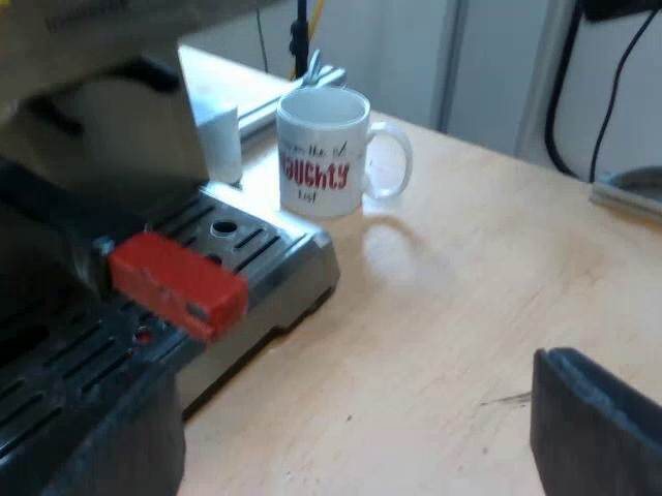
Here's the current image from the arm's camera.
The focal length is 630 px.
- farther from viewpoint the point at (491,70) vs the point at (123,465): The point at (491,70)
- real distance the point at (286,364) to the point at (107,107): 0.206 metres
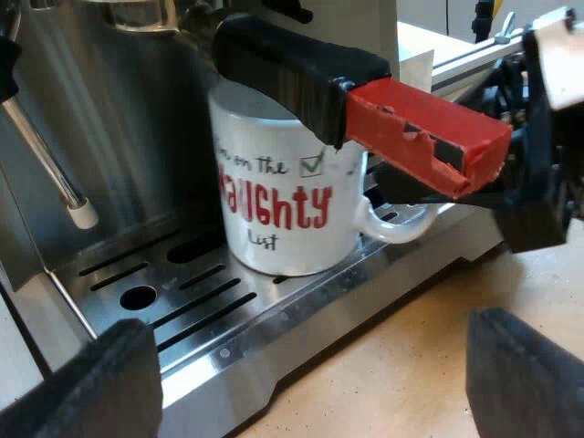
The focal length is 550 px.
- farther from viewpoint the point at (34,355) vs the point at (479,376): The point at (34,355)
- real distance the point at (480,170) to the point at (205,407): 0.182 metres
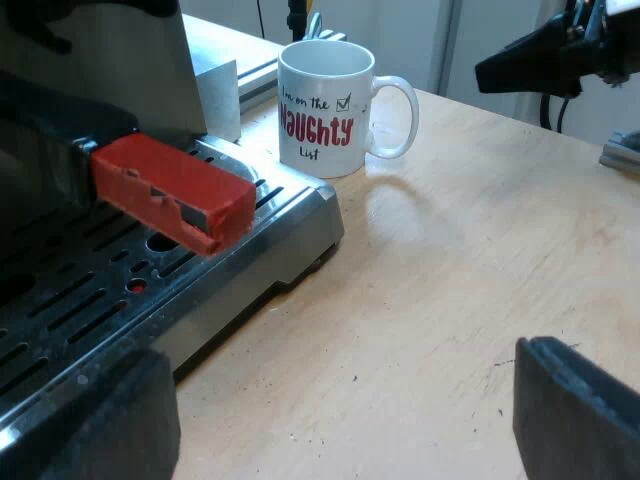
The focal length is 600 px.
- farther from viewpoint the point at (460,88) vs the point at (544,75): The point at (460,88)
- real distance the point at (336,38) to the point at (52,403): 0.575 metres
